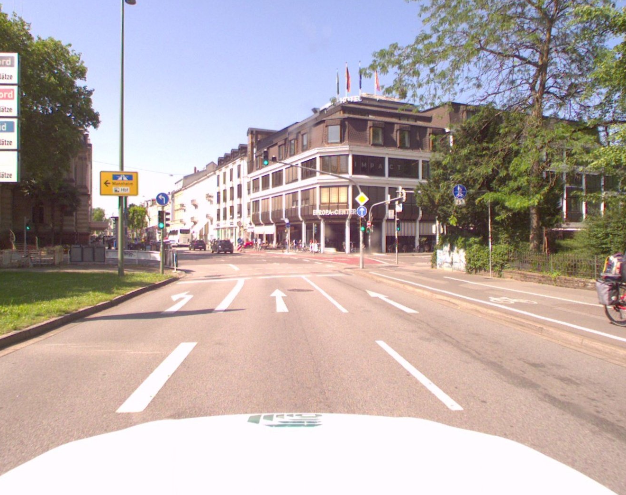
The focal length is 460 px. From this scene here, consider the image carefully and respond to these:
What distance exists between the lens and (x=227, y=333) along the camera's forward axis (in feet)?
25.0

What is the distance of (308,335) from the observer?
7.53 metres

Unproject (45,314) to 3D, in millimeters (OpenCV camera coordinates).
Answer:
(-5431, 1326, 8919)

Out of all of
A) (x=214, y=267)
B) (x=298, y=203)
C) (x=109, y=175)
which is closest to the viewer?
(x=109, y=175)

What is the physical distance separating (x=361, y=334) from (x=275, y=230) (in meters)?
56.2

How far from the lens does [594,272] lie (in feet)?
28.1

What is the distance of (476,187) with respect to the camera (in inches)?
765

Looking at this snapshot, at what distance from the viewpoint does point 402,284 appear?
16.5 meters

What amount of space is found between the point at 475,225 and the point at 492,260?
404cm

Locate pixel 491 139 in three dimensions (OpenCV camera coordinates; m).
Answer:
(7.80, -4.73, 20.96)

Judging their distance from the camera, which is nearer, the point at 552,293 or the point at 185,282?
the point at 552,293

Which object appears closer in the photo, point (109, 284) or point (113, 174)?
point (109, 284)

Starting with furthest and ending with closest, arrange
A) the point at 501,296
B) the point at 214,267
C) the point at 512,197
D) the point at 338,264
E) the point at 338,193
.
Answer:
the point at 338,193, the point at 338,264, the point at 214,267, the point at 512,197, the point at 501,296

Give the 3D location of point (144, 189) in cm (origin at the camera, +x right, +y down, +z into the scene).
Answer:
(-698, -236, 1837)

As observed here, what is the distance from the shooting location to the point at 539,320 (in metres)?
8.83

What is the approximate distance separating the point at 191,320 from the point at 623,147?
11238 mm

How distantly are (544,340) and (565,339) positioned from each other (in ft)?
0.97

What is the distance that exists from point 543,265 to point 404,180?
3614 cm

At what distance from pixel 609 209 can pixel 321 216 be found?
37.1 metres

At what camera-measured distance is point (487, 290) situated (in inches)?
554

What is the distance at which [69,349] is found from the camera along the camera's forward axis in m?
6.48

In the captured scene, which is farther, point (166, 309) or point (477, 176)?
point (477, 176)

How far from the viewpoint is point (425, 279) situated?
715 inches
